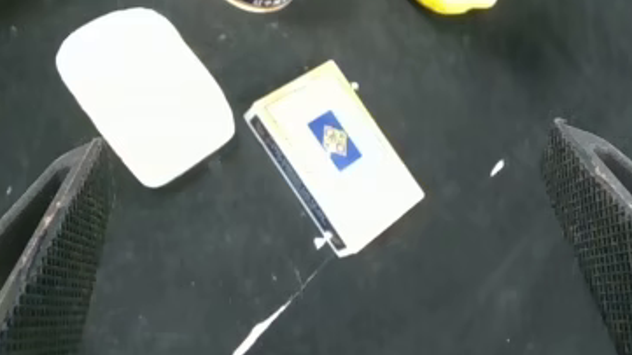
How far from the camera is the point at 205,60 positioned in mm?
310

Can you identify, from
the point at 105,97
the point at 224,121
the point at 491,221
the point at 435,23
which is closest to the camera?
the point at 105,97

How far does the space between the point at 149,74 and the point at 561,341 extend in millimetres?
298

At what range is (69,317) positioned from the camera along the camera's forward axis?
9.0 cm

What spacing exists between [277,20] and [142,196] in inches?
5.47

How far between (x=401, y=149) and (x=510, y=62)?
13.3cm

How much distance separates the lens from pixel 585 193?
0.363 ft

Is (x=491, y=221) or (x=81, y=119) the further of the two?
(x=491, y=221)

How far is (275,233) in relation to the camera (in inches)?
11.73

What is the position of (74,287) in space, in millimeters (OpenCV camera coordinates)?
(-40, 18, 92)

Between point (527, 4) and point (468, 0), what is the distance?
104mm

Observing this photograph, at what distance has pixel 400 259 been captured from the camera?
330 mm

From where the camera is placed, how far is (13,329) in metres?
0.072

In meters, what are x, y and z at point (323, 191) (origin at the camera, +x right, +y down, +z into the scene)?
(0.003, 0.007, 0.299)

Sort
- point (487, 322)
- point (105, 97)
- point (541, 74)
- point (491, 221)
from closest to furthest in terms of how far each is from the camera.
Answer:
point (105, 97), point (487, 322), point (491, 221), point (541, 74)

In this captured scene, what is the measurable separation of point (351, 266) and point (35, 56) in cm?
19.5

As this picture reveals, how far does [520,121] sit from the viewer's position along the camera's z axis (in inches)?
16.19

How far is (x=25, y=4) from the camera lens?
0.273 meters

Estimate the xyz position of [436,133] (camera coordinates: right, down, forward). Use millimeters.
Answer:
(78, -29, 371)

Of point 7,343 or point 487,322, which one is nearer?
point 7,343

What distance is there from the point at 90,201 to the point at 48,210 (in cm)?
1.2

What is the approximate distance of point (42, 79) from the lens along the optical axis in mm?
266

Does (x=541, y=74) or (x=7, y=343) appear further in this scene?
(x=541, y=74)
